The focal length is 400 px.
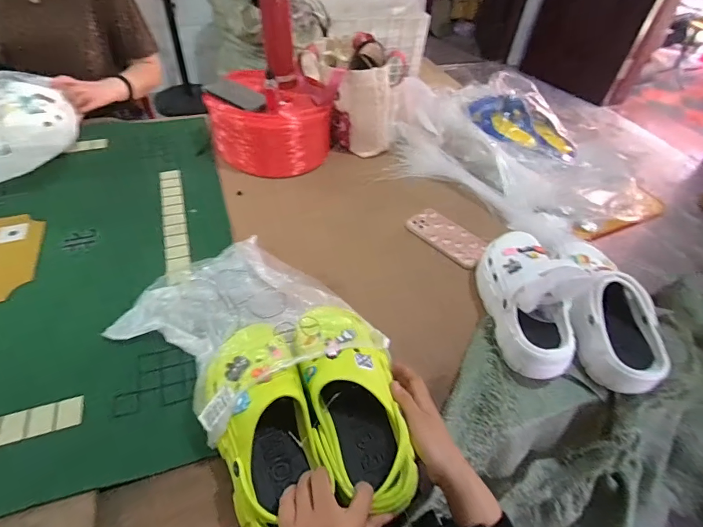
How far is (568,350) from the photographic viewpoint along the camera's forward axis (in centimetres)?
55.4

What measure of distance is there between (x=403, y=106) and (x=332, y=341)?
0.699m

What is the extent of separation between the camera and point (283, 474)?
1.451 feet

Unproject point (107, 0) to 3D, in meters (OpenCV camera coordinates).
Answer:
(-0.612, -0.661, 1.010)

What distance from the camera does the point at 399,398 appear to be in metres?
0.477

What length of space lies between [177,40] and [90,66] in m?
1.138

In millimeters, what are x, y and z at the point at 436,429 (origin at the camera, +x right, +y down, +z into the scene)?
(96, 187, 452)

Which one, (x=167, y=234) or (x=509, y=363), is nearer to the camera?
(x=509, y=363)

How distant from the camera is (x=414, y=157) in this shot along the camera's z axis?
0.954m

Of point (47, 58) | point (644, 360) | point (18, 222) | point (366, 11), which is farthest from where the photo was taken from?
point (366, 11)

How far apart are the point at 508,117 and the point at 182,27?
1.764 metres

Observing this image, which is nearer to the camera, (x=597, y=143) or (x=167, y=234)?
(x=167, y=234)

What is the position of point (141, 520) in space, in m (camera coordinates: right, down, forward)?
(-0.234, 0.285, 0.446)

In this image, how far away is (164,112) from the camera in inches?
76.31

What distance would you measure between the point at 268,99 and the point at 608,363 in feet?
2.449

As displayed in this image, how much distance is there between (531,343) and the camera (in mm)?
552

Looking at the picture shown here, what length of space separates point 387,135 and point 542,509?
0.766 m

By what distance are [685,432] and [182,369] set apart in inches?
36.82

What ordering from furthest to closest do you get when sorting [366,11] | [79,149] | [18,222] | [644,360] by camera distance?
[366,11] → [79,149] → [18,222] → [644,360]

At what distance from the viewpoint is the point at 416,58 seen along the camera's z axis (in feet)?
6.873

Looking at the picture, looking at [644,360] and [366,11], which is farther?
[366,11]

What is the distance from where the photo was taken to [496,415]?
1.768ft

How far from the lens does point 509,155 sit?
82.3 cm
